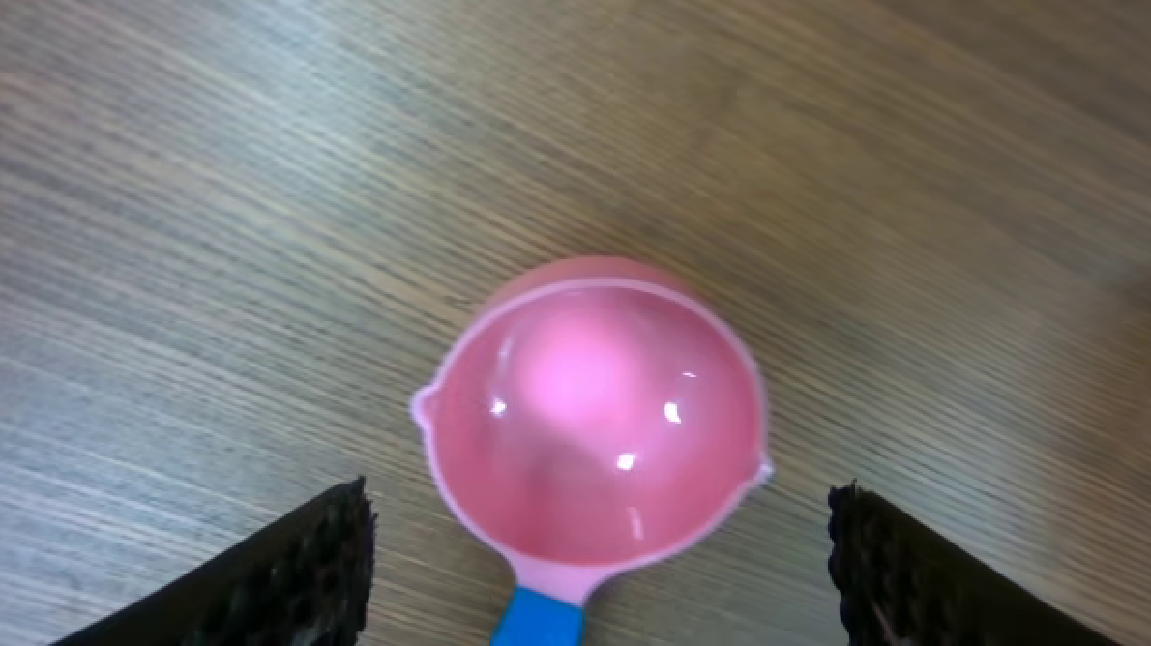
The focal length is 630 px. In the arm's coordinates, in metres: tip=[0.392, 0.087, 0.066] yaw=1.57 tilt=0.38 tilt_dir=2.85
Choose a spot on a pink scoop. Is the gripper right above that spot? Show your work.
Pink scoop: at (596, 432)
Spot straight below the gripper: (580, 400)
Offset right in the image ≈ 0.005 m
Offset up in the image ≈ -0.009 m
Image right, in the arm's axes = (cos(yaw), sin(yaw)) = (cos(1.57), sin(1.57)) = (0.001, 1.000)
Image up, in the arm's axes = (-sin(yaw), cos(yaw)) = (-1.000, 0.001)
Move = offset right × image right + offset up × image up = 0.005 × (0.001, 1.000) + (-0.009) × (-1.000, 0.001) = (0.009, 0.005) m
Goal = tip + move = (0.392, 0.087) + (0.009, 0.005) = (0.401, 0.092) m
Distance to move = √(0.009² + 0.005²) = 0.010 m
Lined up (within 0.02 m)? 0.010 < 0.02, so yes
